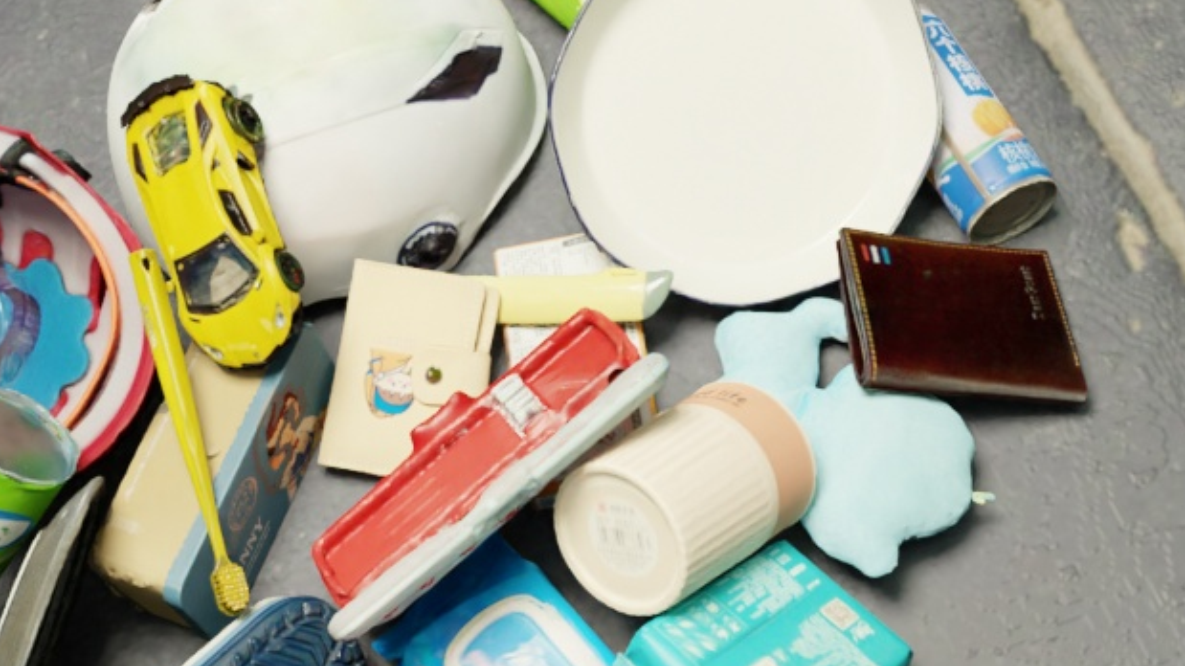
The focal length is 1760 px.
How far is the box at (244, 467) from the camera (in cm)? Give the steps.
Edges: (304, 327), (178, 624)
Physical span ≈ 17.2 cm
Span in pixels = √((304 − 178)² + (624 − 327)²) = 323 px
Depth = focal length × physical span ÷ span in pixels = 1760 × 17.2 ÷ 323 = 93.7 cm
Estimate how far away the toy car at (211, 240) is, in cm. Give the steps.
Edges: (172, 76), (256, 367)
Physical span ≈ 15.4 cm
Span in pixels = √((256 − 172)² + (367 − 76)²) = 303 px
Depth = focal length × physical span ÷ span in pixels = 1760 × 15.4 ÷ 303 = 89.5 cm
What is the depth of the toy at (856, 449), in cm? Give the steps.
Edges: (743, 310), (889, 573)
Physical span ≈ 15.4 cm
Span in pixels = √((889 − 743)² + (573 − 310)²) = 301 px
Depth = focal length × physical span ÷ span in pixels = 1760 × 15.4 ÷ 301 = 90.0 cm
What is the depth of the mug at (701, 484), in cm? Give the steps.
Edges: (567, 568), (798, 423)
Physical span ≈ 13.3 cm
Span in pixels = √((798 − 567)² + (568 − 423)²) = 273 px
Depth = focal length × physical span ÷ span in pixels = 1760 × 13.3 ÷ 273 = 85.7 cm
